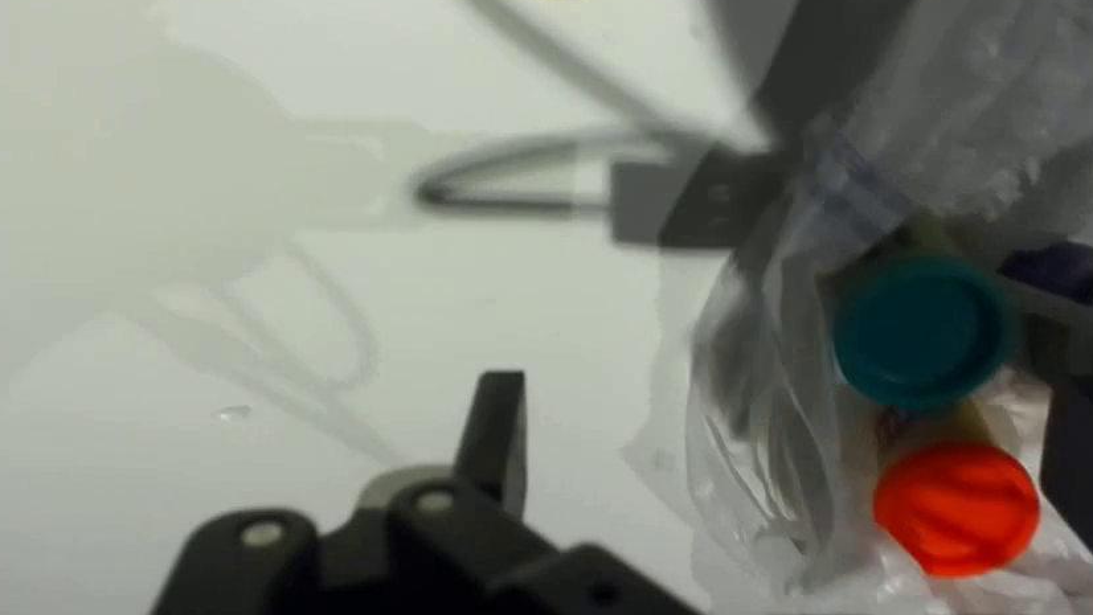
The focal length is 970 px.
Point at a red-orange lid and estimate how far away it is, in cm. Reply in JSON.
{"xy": [956, 512], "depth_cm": 31.0}
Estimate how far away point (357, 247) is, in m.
0.345
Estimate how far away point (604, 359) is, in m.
0.362
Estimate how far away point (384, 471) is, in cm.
39.3
